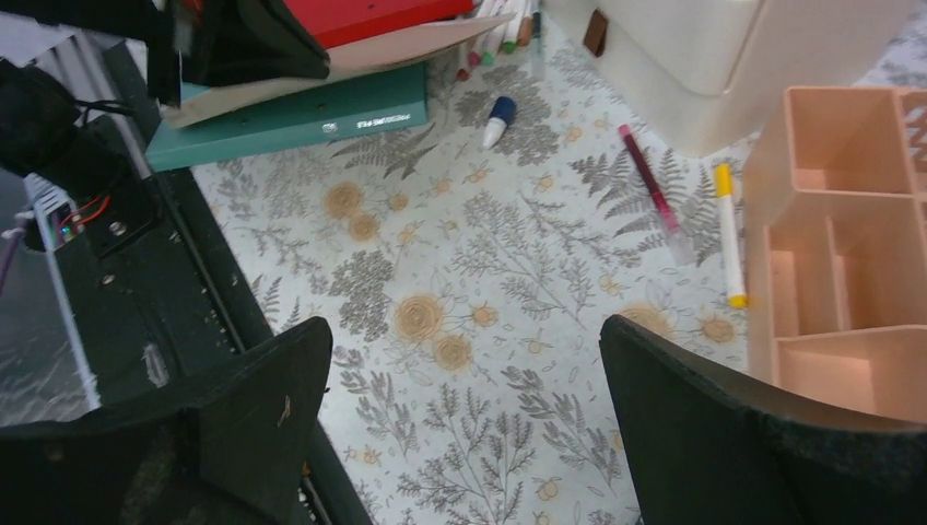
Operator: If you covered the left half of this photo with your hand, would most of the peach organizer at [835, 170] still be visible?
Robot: yes
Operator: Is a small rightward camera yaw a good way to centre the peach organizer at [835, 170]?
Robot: yes
